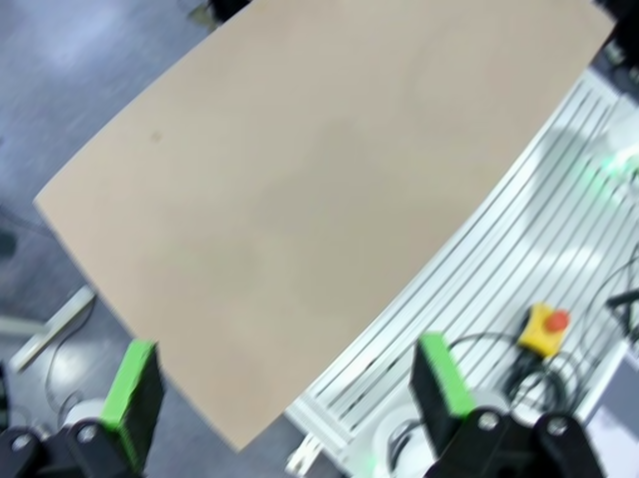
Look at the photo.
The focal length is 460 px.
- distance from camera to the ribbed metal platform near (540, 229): 86.4 cm
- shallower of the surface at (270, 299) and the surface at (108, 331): The surface at (270, 299)
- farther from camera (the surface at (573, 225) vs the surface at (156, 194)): The surface at (573, 225)
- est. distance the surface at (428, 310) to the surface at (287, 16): 63.7 cm
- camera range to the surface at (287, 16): 83.6 cm
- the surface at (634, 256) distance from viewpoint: 84.4 cm
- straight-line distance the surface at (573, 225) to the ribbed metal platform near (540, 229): 8.3 cm
